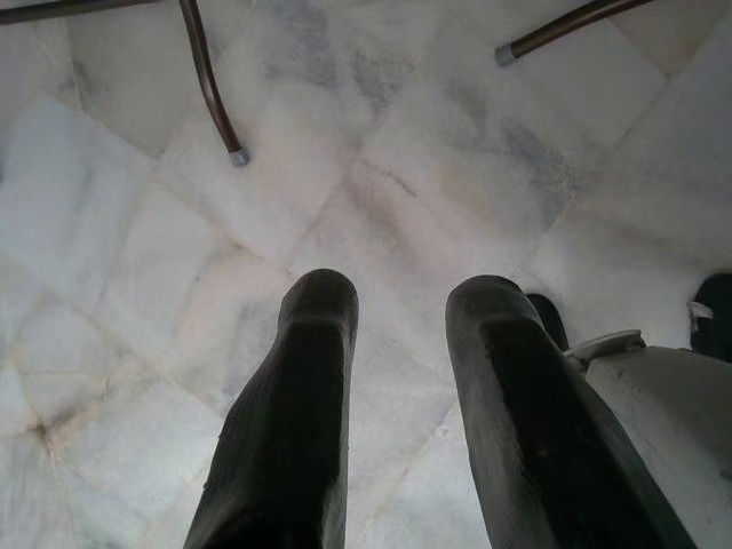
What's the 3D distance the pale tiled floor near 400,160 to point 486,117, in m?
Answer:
It comes to 0.126 metres.
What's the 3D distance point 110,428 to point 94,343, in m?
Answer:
It comes to 0.137 metres.
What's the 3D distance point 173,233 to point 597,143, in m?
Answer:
It comes to 0.609 metres.
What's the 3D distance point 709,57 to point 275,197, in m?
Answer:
It comes to 0.581 metres.
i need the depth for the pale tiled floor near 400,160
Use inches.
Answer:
It's 25.7 inches away.
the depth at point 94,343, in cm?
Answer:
Around 76.0 centimetres.
